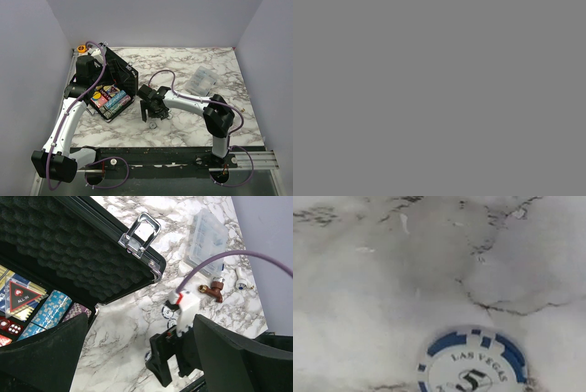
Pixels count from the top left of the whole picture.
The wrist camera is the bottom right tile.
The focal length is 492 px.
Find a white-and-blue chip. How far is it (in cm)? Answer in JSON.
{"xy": [473, 374], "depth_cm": 18.9}
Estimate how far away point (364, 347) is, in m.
0.187
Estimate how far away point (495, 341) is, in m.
0.179
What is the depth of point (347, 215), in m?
0.154
